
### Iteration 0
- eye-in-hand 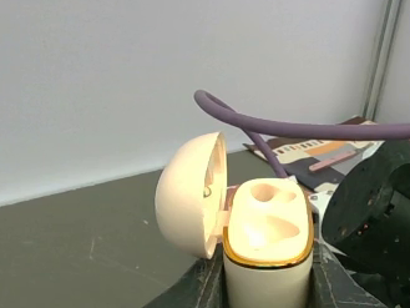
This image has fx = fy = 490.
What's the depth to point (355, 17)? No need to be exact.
908 millimeters
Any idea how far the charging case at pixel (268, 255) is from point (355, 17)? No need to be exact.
886 millimeters
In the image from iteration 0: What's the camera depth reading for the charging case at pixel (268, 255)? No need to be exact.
111 millimeters
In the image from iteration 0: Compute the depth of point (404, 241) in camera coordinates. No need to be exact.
240 millimeters

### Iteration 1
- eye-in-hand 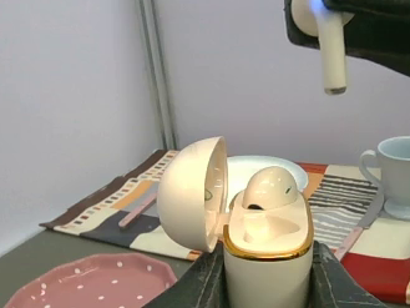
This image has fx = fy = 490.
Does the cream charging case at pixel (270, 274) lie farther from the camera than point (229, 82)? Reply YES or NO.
NO
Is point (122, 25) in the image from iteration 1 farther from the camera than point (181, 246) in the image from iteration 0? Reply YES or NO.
YES

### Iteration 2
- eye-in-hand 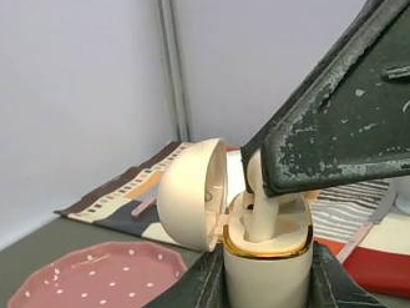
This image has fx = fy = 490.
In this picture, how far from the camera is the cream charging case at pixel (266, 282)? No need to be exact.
111 millimeters
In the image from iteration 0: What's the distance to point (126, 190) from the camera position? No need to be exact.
694 millimeters

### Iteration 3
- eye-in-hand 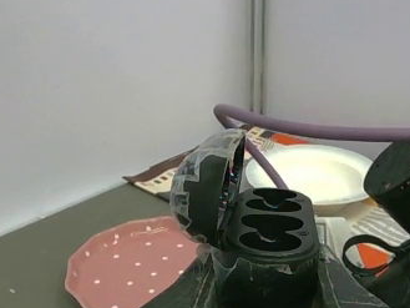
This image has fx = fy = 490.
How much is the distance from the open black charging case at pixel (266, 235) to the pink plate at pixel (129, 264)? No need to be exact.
489 millimeters
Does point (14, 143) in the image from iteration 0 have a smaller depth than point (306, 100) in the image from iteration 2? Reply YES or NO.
NO
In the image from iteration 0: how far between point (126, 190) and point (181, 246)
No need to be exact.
588 millimeters
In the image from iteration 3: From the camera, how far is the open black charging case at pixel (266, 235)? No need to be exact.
127 millimeters
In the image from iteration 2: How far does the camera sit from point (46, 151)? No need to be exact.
783 millimeters
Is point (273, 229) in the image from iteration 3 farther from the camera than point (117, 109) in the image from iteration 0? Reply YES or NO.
NO
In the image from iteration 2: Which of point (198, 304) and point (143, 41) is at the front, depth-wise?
point (198, 304)
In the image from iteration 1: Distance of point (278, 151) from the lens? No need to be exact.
906 millimeters
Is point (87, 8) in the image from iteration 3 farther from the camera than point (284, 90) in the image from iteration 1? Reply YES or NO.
NO
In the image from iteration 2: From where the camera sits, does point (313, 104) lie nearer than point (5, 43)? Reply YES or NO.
YES
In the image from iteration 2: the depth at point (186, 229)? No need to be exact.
112 millimeters
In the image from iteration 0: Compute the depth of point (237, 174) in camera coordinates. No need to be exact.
753 millimeters
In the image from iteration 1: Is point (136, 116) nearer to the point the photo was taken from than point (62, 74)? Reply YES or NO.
NO
